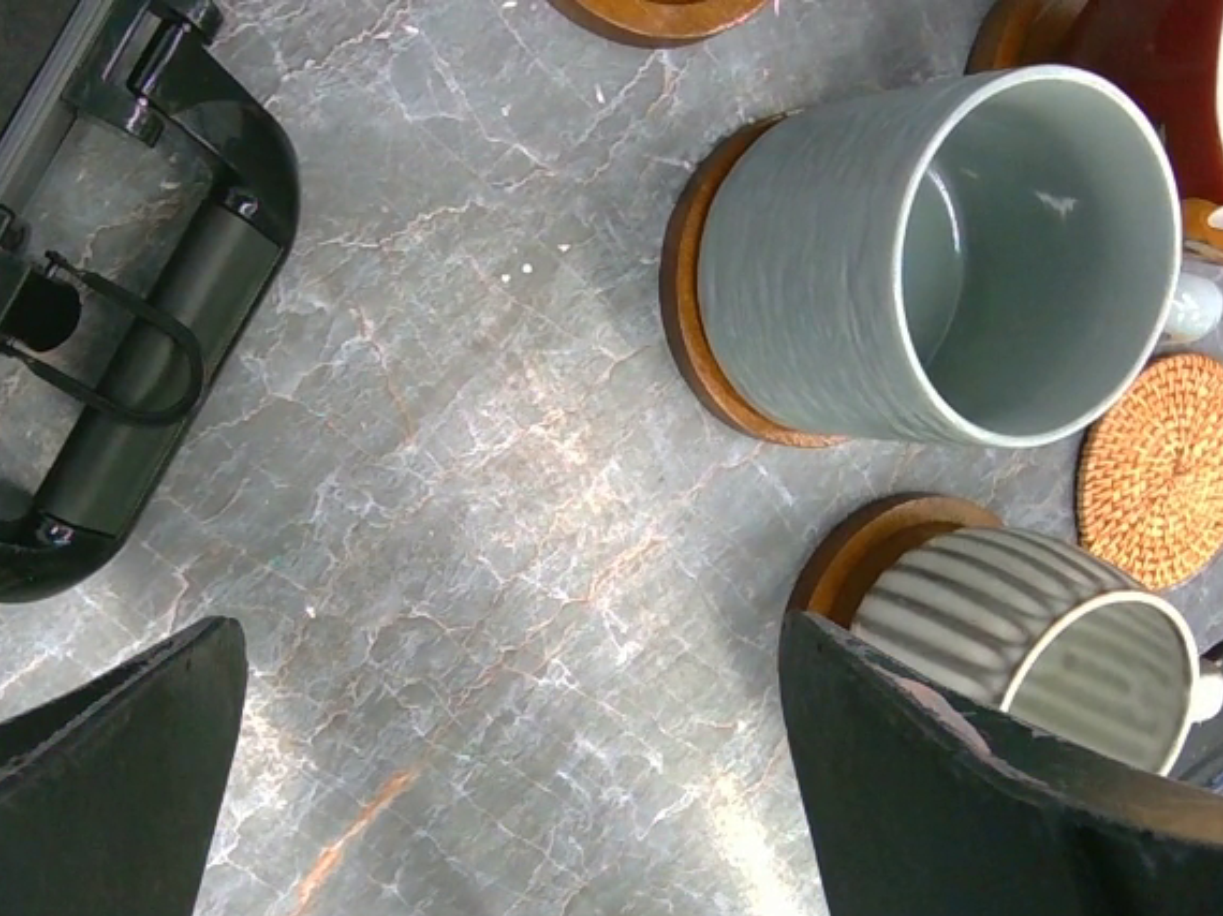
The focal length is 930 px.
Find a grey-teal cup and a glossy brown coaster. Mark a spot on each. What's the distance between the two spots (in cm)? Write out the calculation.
Grey-teal cup: pixel (942, 237), depth ~ 30.5 cm
Glossy brown coaster: pixel (1000, 43), depth ~ 31.0 cm
Difference across the image ~ 7.0 cm
Depth difference = 31.0 - 30.5 = 0.5 cm
Total distance = sqrt(difference across the image**2 + depth difference**2) = sqrt(7.0**2 + 0.5**2) = 7.0 cm
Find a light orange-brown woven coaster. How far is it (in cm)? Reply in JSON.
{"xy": [1170, 449], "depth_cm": 37.9}
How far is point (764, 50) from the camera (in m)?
0.293
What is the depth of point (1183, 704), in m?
0.295
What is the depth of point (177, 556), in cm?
26.4
